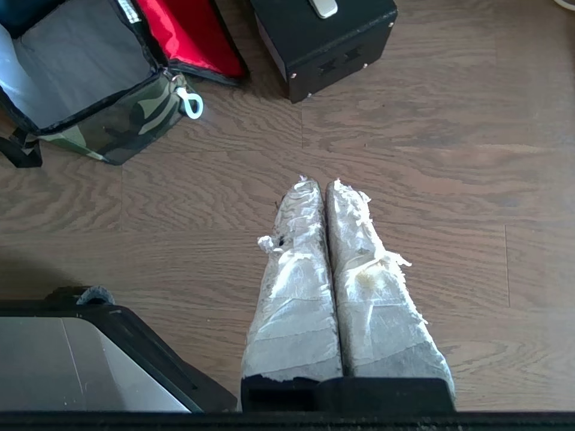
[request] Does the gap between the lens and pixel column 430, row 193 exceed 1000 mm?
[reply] no
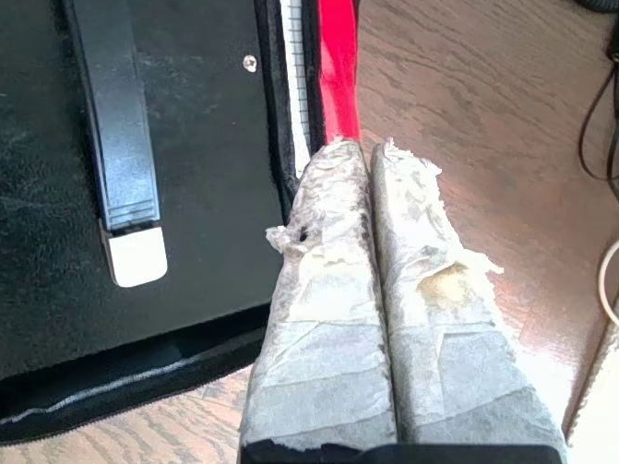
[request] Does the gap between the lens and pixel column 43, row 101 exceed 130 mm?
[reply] yes
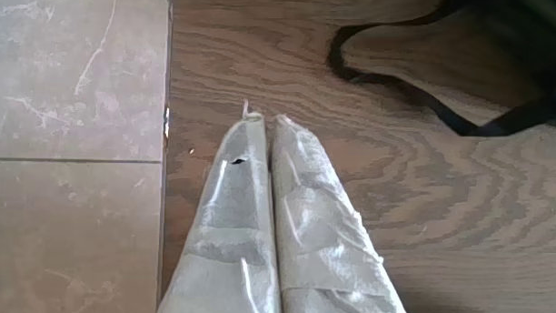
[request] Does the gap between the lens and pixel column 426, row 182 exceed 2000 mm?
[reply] no
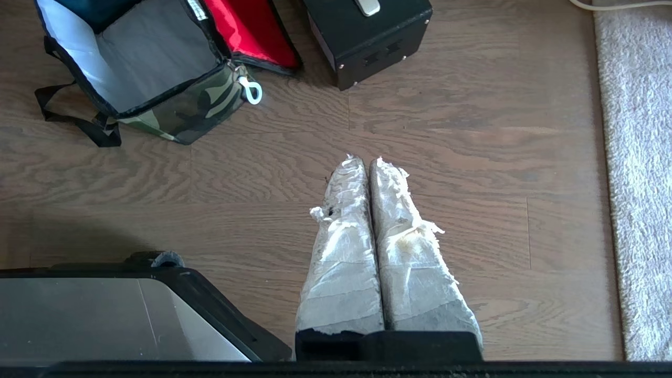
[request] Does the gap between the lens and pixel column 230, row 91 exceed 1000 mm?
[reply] no
